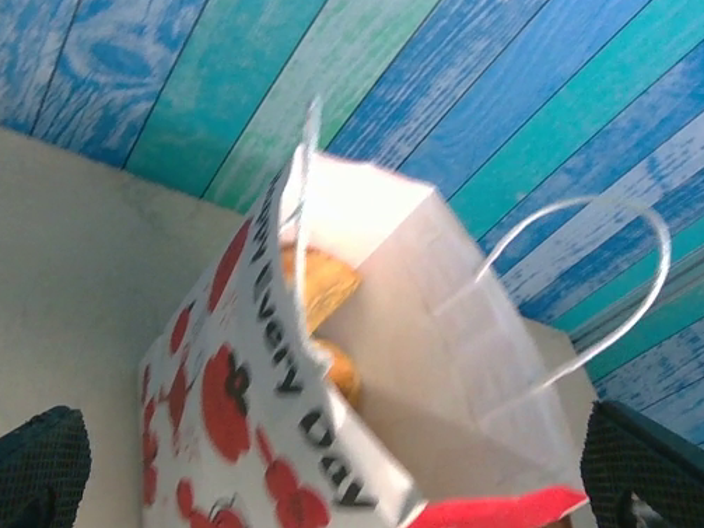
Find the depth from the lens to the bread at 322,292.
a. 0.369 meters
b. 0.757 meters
a
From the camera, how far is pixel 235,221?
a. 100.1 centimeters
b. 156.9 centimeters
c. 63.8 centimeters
c
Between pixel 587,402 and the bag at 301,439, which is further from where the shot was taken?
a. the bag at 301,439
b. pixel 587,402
b
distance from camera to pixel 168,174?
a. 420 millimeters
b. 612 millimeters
b
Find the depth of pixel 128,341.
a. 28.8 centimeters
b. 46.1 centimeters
b
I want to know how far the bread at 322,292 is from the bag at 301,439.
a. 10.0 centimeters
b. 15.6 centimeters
b
